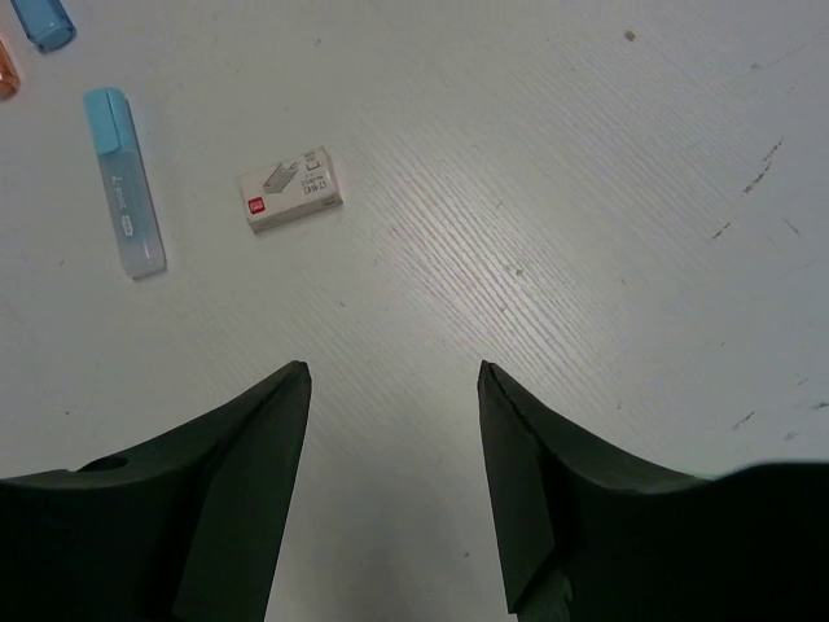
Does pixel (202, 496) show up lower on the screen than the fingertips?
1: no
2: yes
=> 2
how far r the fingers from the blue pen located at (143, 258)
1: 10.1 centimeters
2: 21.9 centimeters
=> 2
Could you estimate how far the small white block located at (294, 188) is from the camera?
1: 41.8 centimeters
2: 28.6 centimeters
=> 2
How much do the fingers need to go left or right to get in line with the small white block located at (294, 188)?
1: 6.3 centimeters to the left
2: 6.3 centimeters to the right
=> 1
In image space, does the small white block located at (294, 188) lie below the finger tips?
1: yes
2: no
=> 2
